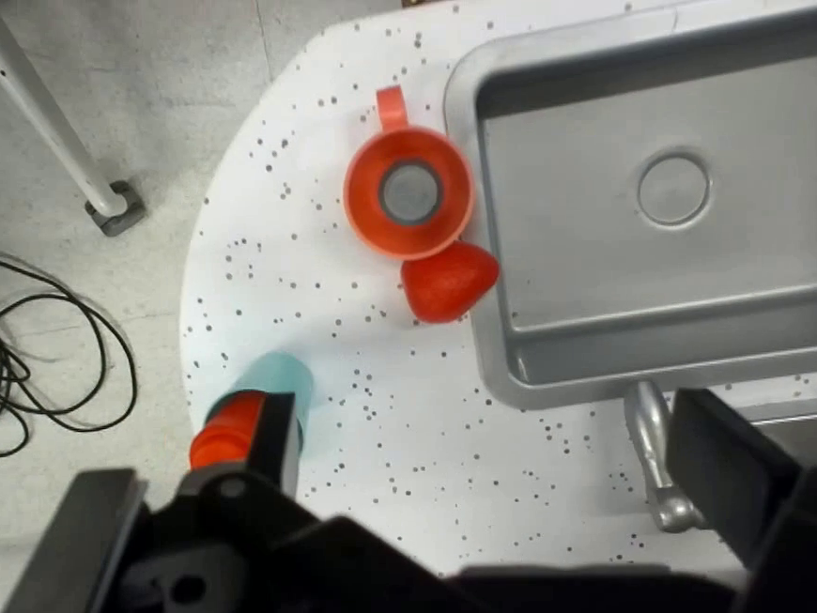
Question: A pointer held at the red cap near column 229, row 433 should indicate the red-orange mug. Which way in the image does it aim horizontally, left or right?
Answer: Right.

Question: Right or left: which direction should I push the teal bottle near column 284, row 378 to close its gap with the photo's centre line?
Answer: Right.

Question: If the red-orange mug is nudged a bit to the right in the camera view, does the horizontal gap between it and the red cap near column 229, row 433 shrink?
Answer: No.

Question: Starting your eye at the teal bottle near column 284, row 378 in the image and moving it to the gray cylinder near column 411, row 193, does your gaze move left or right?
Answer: Right.

